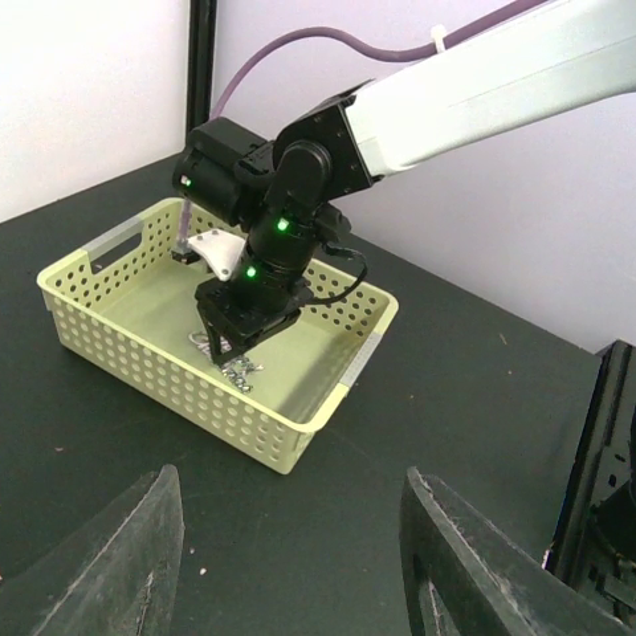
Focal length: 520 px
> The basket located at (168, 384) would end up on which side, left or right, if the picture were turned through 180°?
right
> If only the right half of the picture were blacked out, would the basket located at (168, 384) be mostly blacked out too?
no
